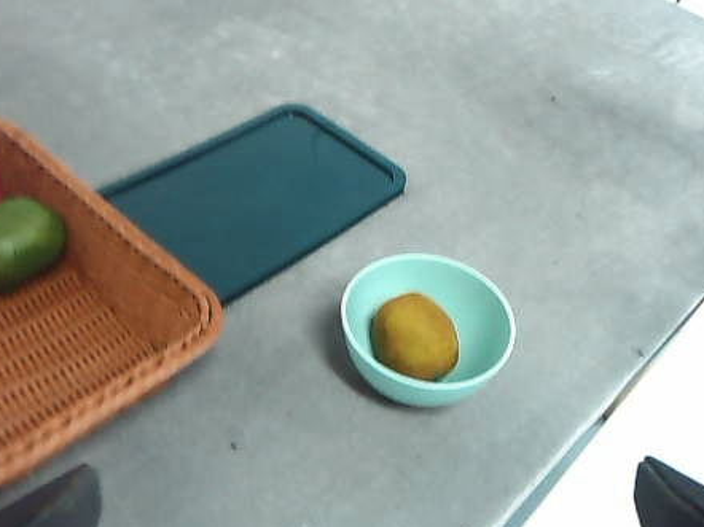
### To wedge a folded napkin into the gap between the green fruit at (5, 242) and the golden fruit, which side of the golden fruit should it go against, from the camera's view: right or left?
Left.

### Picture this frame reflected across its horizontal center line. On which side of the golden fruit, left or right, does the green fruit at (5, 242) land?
Left.

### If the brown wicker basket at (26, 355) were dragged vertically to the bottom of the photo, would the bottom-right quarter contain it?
No.

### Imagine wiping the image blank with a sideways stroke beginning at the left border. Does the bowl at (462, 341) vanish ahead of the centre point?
No.

